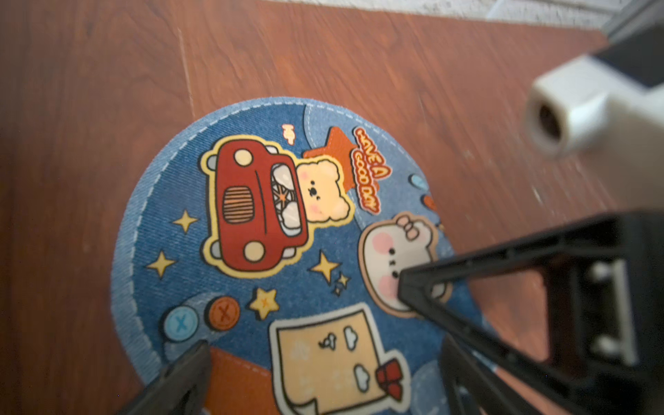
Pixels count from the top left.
Measured in the wrist cam image, the bear @ (326, 206)'s vertical distance from the end effector's aim line is 3.0cm up.
The along-axis distance from the fingertips to the bear @ (326, 206) works out to 5.9cm.
